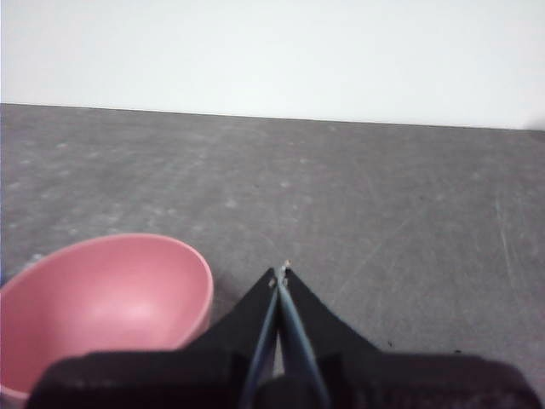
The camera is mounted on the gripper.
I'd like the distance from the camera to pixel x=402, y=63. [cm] about 72 cm
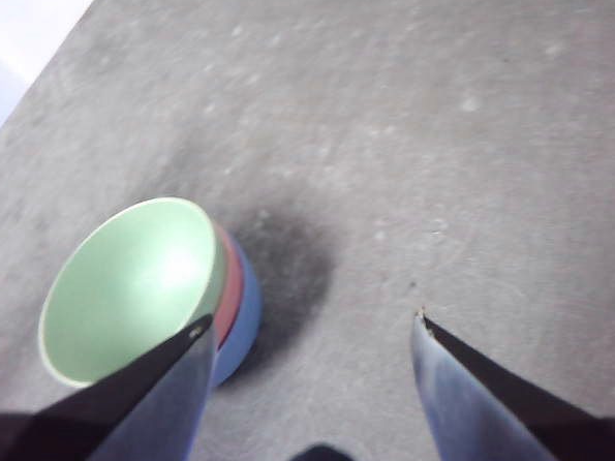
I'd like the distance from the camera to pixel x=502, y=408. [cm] about 8 cm
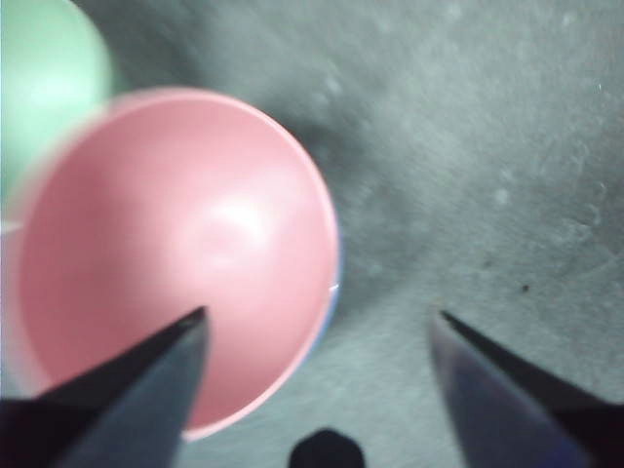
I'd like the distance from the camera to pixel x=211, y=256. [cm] about 26 cm
